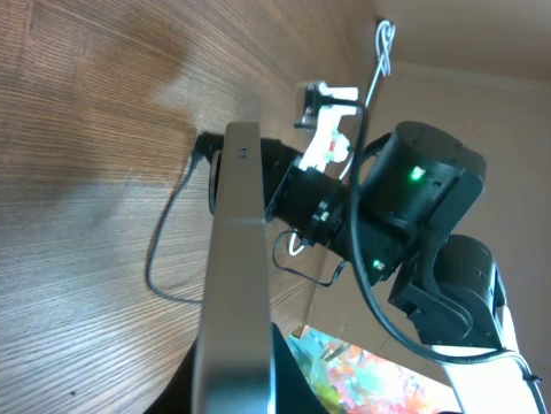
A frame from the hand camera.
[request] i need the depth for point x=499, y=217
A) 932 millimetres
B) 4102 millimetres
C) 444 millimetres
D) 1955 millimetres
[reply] A) 932 millimetres
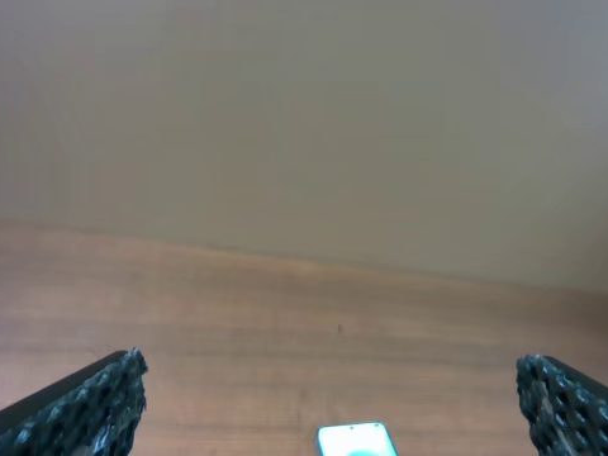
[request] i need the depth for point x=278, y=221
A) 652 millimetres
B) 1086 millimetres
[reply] A) 652 millimetres
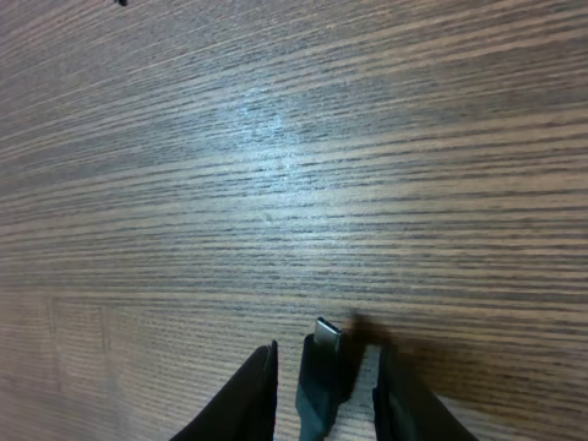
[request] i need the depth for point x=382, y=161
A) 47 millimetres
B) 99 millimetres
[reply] B) 99 millimetres
